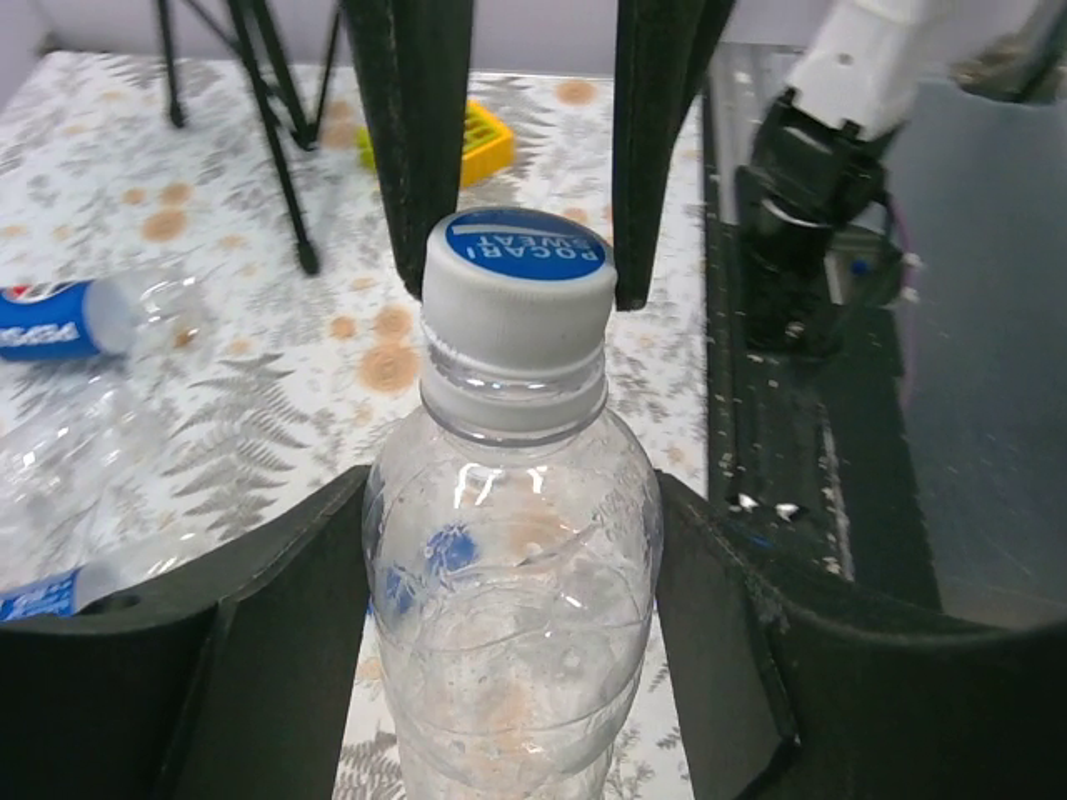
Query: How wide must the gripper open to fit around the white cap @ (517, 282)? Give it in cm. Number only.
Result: 2.7
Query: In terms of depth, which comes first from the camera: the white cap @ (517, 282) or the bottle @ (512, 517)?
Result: white cap
